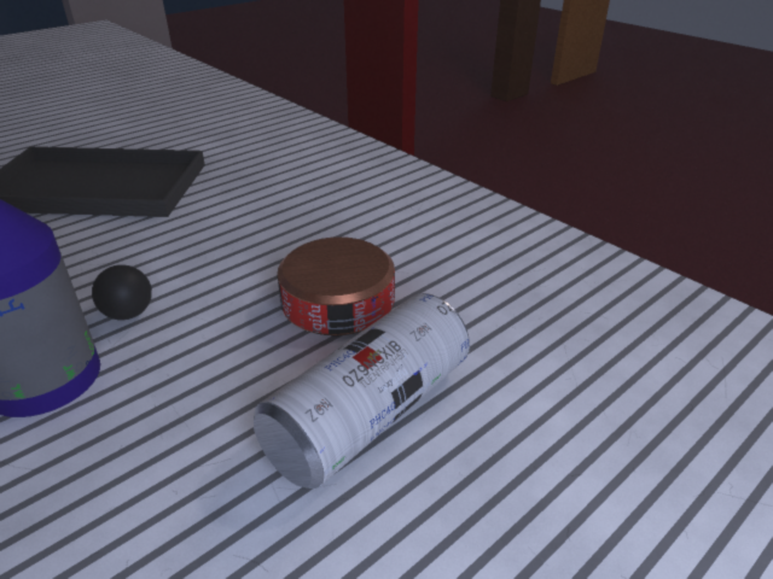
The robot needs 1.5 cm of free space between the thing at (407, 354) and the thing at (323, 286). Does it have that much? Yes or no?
yes
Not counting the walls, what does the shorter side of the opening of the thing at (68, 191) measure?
11.1 cm
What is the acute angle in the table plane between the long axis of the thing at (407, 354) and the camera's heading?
41 deg
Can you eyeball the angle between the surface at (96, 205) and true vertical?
2 deg
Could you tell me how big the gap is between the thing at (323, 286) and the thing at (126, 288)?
9.2 cm
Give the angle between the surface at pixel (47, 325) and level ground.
90 deg
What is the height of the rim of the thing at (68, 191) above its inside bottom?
1.5 cm
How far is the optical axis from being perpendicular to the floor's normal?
36 deg
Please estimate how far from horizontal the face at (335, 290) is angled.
1 deg
